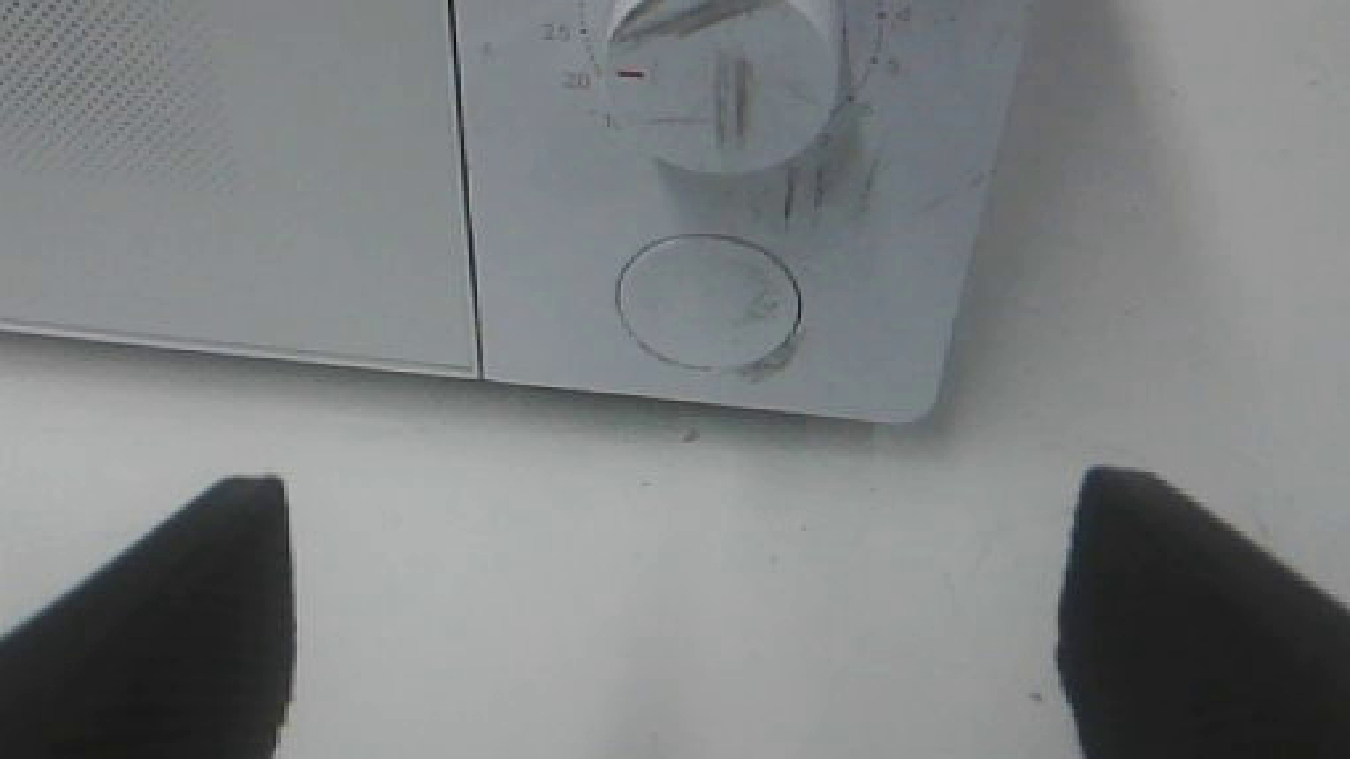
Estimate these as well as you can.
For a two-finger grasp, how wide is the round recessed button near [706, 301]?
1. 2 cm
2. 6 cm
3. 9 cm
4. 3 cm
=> 4
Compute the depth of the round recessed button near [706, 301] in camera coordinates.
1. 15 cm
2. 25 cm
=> 2
